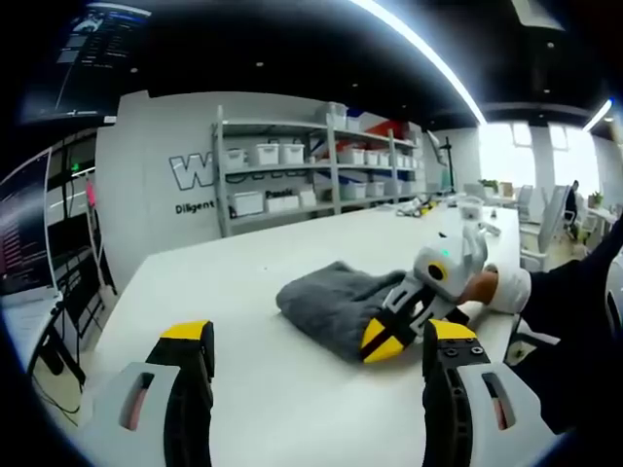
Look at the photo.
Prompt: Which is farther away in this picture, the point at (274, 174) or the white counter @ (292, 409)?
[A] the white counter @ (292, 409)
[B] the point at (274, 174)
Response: [B] the point at (274, 174)

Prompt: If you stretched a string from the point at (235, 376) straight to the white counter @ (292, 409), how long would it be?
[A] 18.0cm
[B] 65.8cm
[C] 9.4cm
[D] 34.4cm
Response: [C] 9.4cm

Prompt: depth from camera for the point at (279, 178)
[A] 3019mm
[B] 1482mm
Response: [A] 3019mm

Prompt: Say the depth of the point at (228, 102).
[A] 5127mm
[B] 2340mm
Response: [B] 2340mm

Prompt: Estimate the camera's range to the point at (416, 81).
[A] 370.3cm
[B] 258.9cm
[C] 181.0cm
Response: [B] 258.9cm

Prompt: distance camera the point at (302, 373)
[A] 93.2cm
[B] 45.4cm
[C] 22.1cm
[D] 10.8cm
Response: [C] 22.1cm

